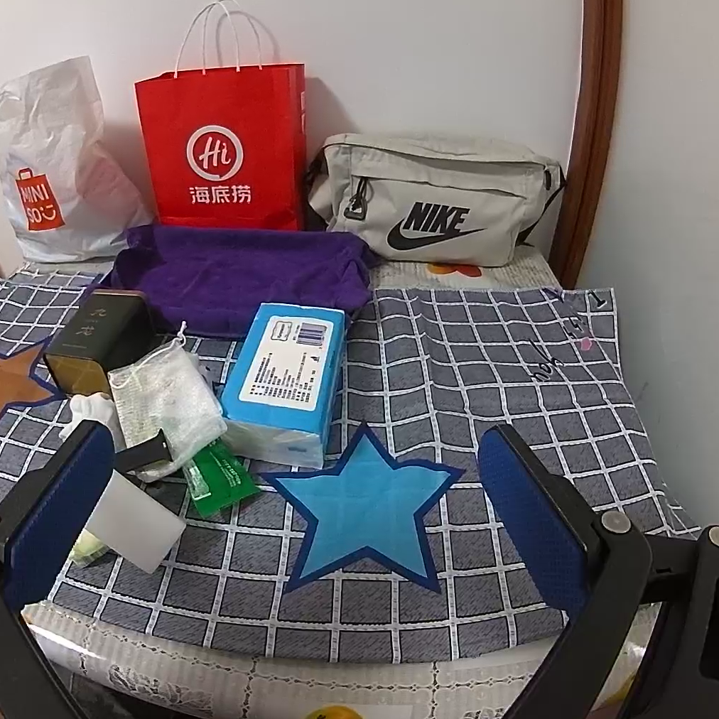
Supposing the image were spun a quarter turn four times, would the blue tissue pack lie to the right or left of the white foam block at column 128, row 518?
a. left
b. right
b
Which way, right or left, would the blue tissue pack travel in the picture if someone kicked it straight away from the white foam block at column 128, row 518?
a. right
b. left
a
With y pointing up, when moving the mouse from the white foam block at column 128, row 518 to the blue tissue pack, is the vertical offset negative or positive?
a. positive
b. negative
a
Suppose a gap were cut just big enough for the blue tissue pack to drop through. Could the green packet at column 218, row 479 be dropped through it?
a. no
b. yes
b
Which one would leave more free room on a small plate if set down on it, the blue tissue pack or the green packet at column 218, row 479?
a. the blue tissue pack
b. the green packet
b
